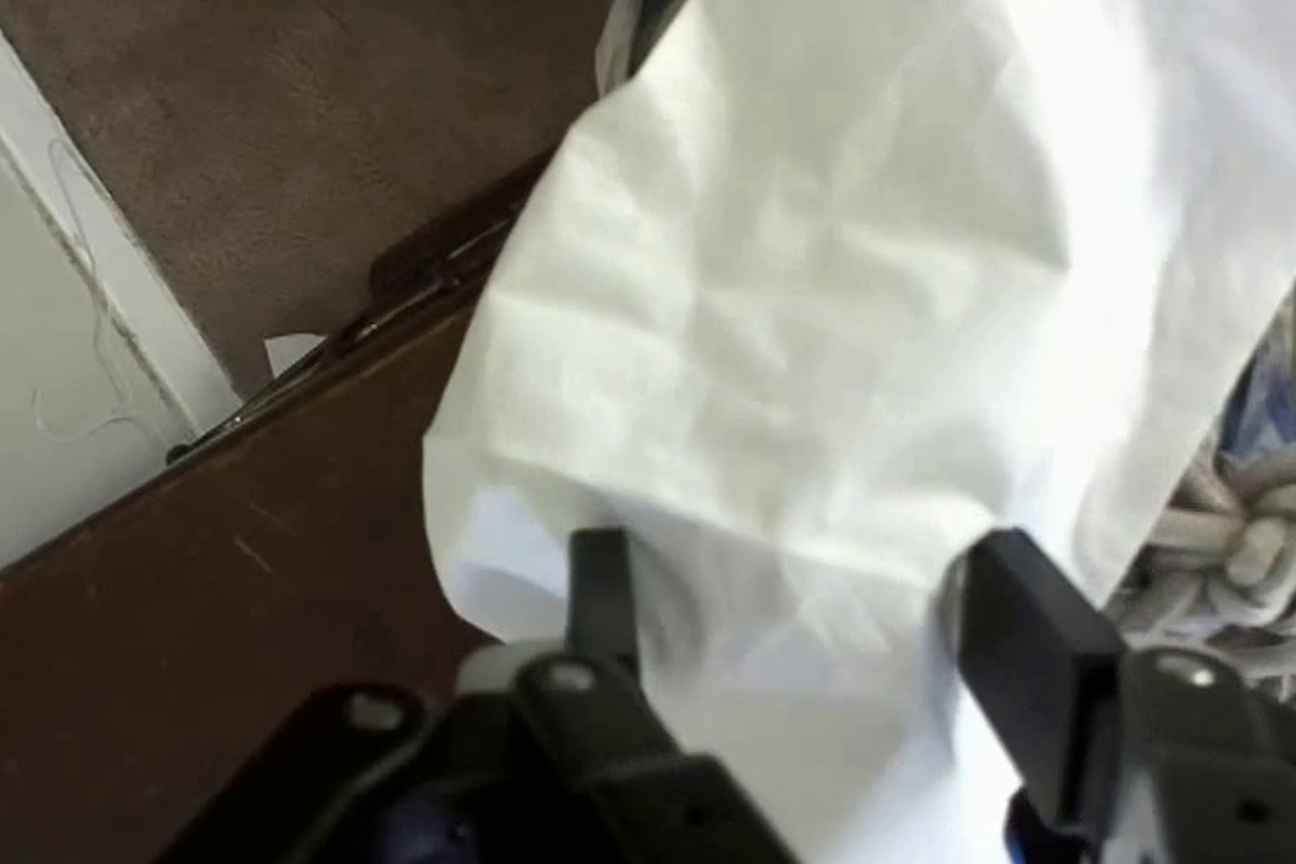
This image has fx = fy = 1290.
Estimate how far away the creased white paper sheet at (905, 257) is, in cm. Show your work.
Real span ~ 8.6 cm
Opposite edges: (625, 88), (1199, 435)
Span in the image = sqrt((1199 - 625)**2 + (435 - 88)**2) = 671 px
Depth = focal length * real span / span in the image = 1290 * 8.6 / 671 = 16.5 cm
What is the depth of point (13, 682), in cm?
35.9
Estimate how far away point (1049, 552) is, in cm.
16.4
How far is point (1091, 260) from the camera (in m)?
0.158
